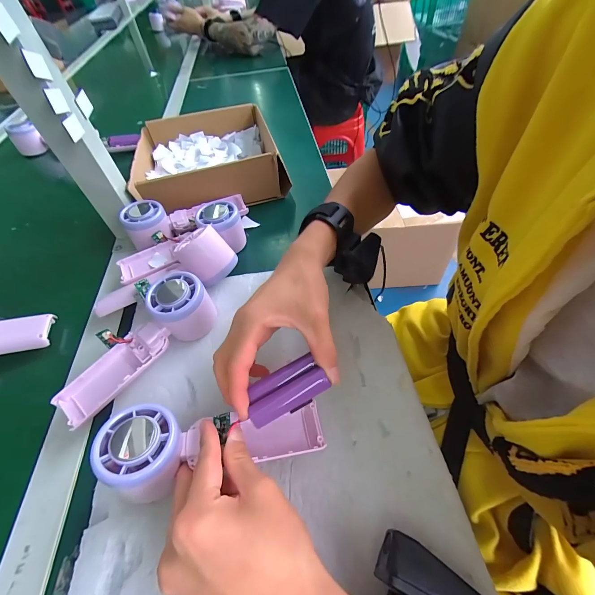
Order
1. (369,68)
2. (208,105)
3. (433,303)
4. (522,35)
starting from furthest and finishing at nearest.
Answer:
(369,68), (208,105), (433,303), (522,35)

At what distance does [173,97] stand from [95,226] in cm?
74.0

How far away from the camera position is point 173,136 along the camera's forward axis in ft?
1.791

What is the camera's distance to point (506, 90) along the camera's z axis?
0.713 feet

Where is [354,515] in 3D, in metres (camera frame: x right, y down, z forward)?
(0.042, 0.161, 0.220)

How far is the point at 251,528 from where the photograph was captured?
16.1cm

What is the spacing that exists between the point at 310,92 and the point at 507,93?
1095 mm

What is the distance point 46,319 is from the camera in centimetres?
34.4

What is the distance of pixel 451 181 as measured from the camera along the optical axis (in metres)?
0.306

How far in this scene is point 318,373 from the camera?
230mm

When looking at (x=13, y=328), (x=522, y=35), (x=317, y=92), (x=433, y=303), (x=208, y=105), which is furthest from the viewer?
(x=317, y=92)

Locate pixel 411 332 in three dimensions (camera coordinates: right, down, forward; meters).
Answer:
(0.167, 0.051, 0.438)

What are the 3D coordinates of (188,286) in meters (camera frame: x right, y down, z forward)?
(-0.108, -0.011, 0.296)

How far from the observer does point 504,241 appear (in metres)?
0.245

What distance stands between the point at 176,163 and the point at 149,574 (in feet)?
1.723

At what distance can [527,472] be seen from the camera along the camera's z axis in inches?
8.50

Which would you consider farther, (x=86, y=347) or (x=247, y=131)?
(x=247, y=131)

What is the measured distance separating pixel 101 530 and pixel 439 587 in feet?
0.778

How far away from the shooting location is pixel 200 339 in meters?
0.321

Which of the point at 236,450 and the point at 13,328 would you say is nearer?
the point at 236,450

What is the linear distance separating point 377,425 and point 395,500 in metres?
0.053

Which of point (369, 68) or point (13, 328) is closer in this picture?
point (13, 328)

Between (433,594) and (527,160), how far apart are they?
0.924 ft
